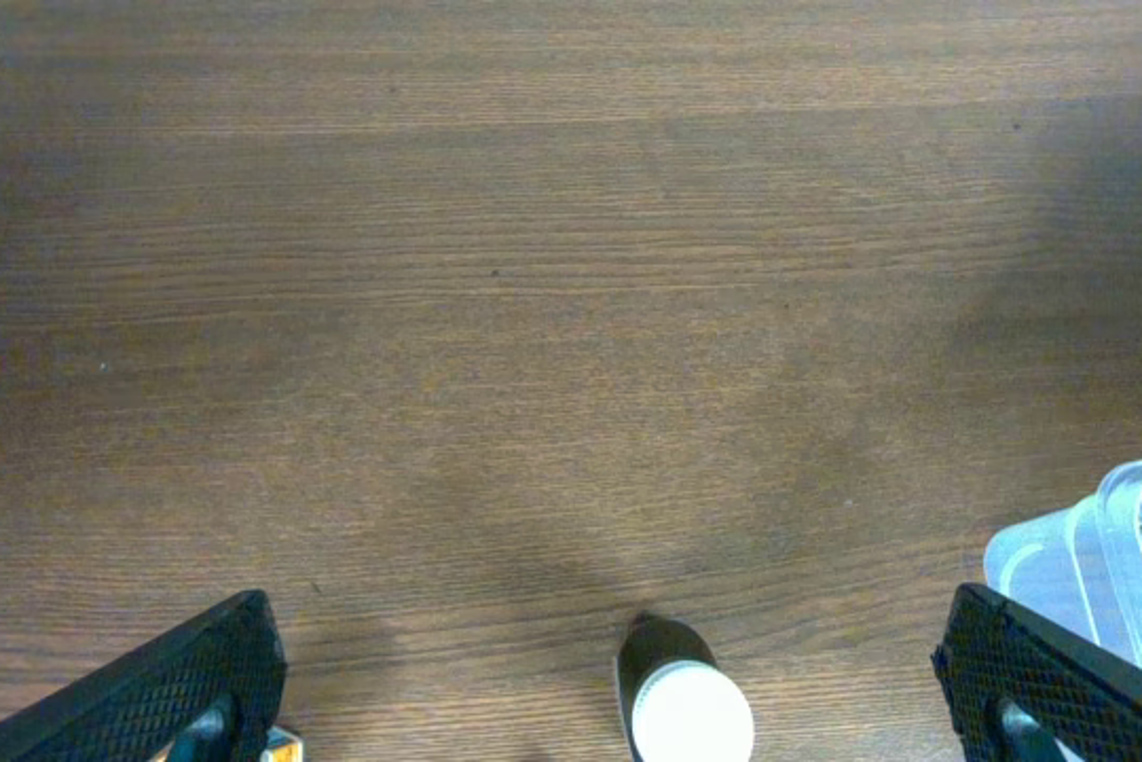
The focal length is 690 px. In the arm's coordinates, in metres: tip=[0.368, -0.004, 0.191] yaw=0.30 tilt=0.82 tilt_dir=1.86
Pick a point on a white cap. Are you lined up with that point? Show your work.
White cap: at (692, 712)
Spot straight below the gripper: (608, 640)
Gap right in the image ≈ 0.022 m
Gap up in the image ≈ -0.018 m
Image right, in the arm's axes = (cos(yaw), sin(yaw)) = (cos(0.30), sin(0.30)) = (0.955, 0.296)
Image up, in the arm's axes = (-sin(yaw), cos(yaw)) = (-0.296, 0.955)
Move = gap right × image right + gap up × image up = 0.022 × (0.955, 0.296) + (-0.018) × (-0.296, 0.955) = (0.026, -0.011) m
New position = tip + move = (0.368, -0.004) + (0.026, -0.011) = (0.394, -0.015) m
Length of the move = √(0.026² + (-0.011)²) = 0.028 m
Lined up (within 0.02 m)? 0.028 ≥ 0.02, so no
